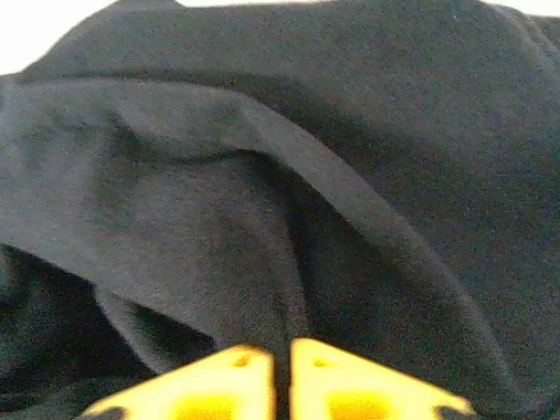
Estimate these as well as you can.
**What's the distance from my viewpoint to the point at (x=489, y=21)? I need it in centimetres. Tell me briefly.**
That's 12.5 cm.

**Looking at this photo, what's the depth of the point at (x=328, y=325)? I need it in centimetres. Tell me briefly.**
Close to 11.6 cm.

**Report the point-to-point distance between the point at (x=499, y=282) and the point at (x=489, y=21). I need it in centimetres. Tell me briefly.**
Roughly 7.5 cm.

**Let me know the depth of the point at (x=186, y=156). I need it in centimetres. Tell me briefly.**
I'd estimate 11.4 cm.

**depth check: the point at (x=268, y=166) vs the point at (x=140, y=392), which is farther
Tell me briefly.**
The point at (x=268, y=166) is the more distant one.

